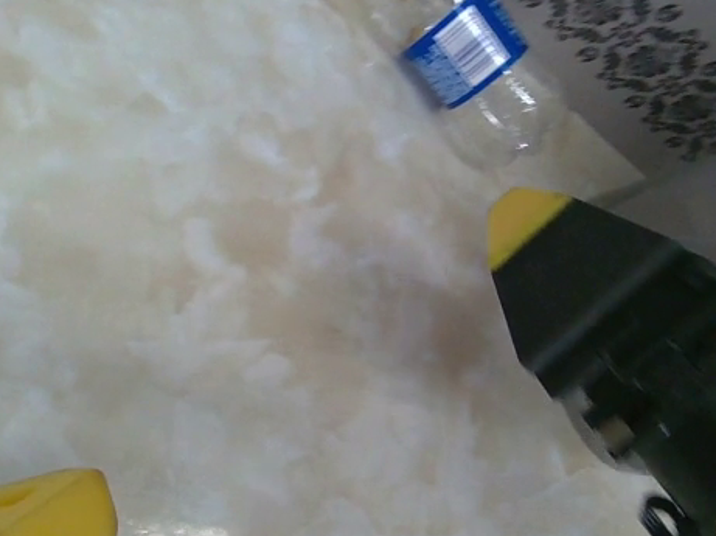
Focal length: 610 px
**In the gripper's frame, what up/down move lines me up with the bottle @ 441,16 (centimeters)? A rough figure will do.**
6 centimeters up.

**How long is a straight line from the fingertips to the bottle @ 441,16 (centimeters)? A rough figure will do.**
~28 centimeters.

